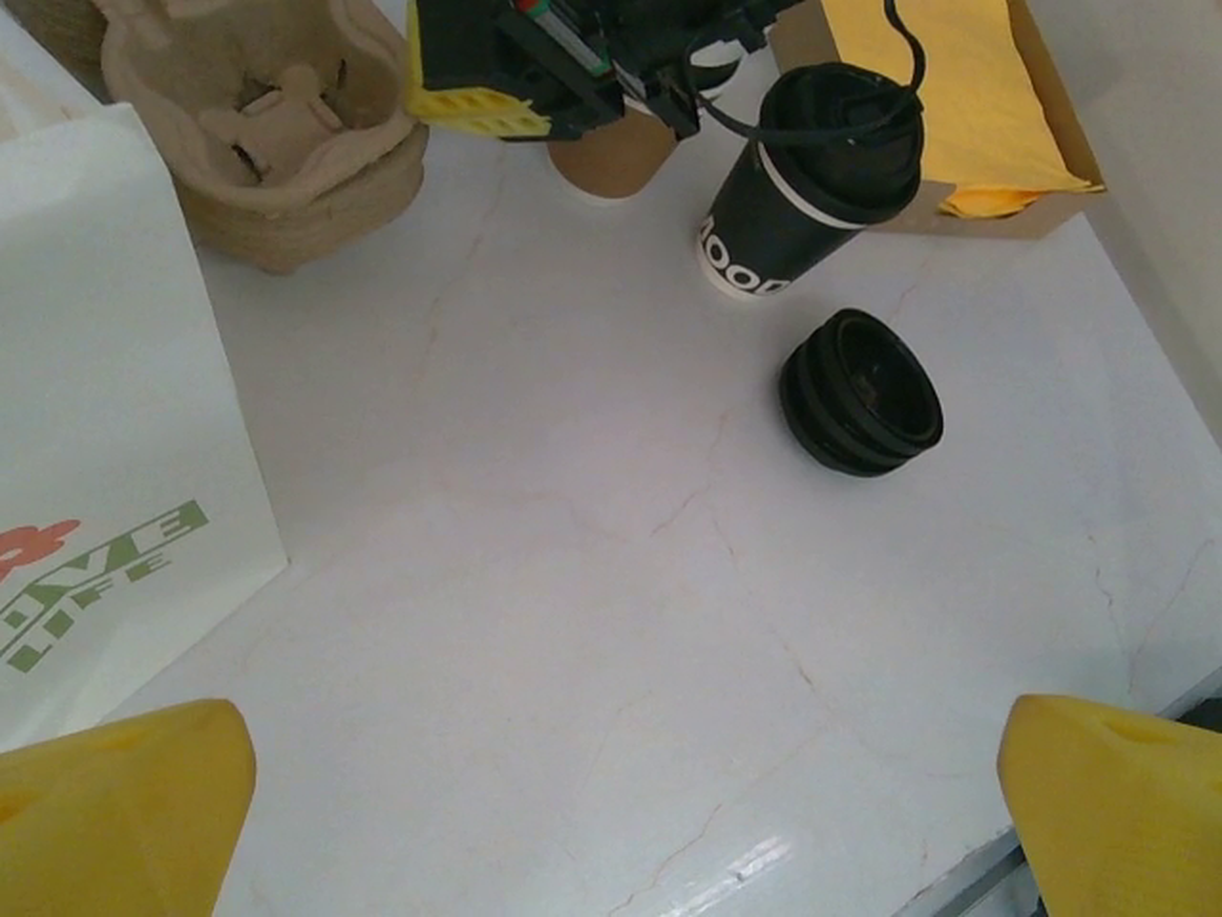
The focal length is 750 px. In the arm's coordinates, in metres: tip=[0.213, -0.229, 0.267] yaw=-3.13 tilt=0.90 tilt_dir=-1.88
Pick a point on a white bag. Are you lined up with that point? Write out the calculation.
White bag: at (138, 530)
Spot straight below the gripper: (402, 755)
Gap right in the picture ≈ -0.082 m
Gap up in the picture ≈ 0.050 m
Picture right, in the arm's axes = (cos(yaw), sin(yaw)) = (cos(-3.13), sin(-3.13)) = (-1.000, -0.012)
Picture up, in the arm's axes = (-sin(yaw), cos(yaw)) = (0.012, -1.000)
Move = gap right · picture right + gap up · picture up = -0.082 · (-1.000, -0.012) + 0.050 · (0.012, -1.000) = (0.083, -0.049) m
New position = tip + move = (0.213, -0.229) + (0.083, -0.049) = (0.296, -0.278) m
Length of the move = √(0.083² + (-0.049)²) = 0.096 m
Lined up (within 0.02 m)? 0.096 ≥ 0.02, so no
